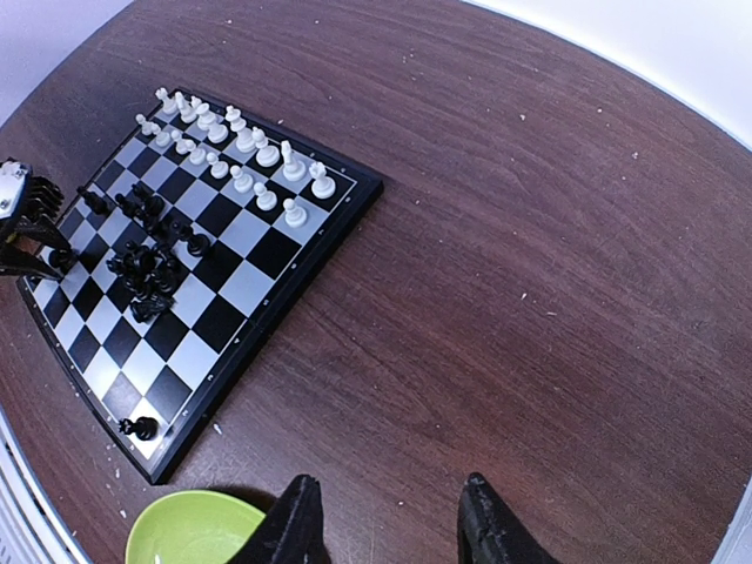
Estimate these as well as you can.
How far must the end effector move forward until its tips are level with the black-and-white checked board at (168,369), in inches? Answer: About 5.5 in.
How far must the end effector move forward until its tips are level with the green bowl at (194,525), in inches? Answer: About 2.7 in.
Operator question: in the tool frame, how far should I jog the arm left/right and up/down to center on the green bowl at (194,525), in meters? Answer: 0.131 m left / 0.156 m down.
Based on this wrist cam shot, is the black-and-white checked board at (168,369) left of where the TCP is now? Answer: Yes.
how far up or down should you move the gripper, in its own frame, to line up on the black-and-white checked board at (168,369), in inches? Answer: 2.9 in down.
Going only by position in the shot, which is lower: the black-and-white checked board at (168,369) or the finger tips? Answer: The finger tips.
